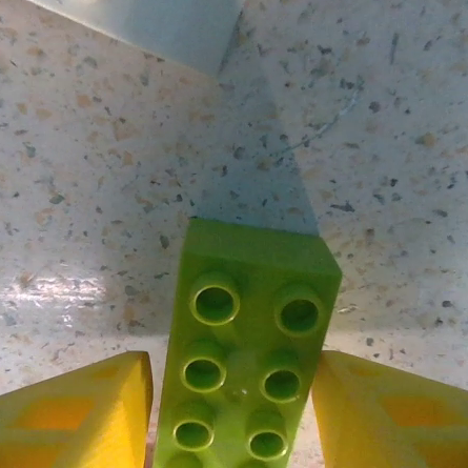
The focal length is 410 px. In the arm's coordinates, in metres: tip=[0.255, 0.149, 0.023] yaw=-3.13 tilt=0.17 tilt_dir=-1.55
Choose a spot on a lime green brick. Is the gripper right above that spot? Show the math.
Lime green brick: pixel (250, 331)
Going straight down, the gripper lands at: (231, 372)
Gap right in the image ~ 0.004 m
Gap up in the image ~ 0.015 m
Image right, in the arm's axes = (cos(yaw), sin(yaw)) = (cos(-3.13), sin(-3.13)) = (-1.000, -0.012)
Image up, in the arm's axes = (-sin(yaw), cos(yaw)) = (0.012, -1.000)
Move = gap right * image right + gap up * image up = 0.004 * (-1.000, -0.012) + 0.015 * (0.012, -1.000) = (-0.004, -0.015) m
Goal = tip + move = (0.255, 0.149) + (-0.004, -0.015) = (0.251, 0.134) m
Distance to move = sqrt((-0.004)**2 + (-0.015)**2) = 0.016 m
Lined up (within 0.02 m)? 0.016 < 0.02, so yes
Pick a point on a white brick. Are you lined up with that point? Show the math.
White brick: pixel (150, 5)
Going straight down, the gripper lands at: (231, 372)
Gap right in the image ~ -0.013 m
Gap up in the image ~ 0.074 m
Image right, in the arm's axes = (cos(yaw), sin(yaw)) = (cos(-3.13), sin(-3.13)) = (-1.000, -0.012)
Image up, in the arm's axes = (-sin(yaw), cos(yaw)) = (0.012, -1.000)
Move = gap right * image right + gap up * image up = -0.013 * (-1.000, -0.012) + 0.074 * (0.012, -1.000) = (0.014, -0.074) m
Goal = tip + move = (0.255, 0.149) + (0.014, -0.074) = (0.269, 0.075) m
Distance to move = sqrt(0.014**2 + (-0.074)**2) = 0.075 m
Lined up (within 0.02 m)? 0.075 >= 0.02, so no
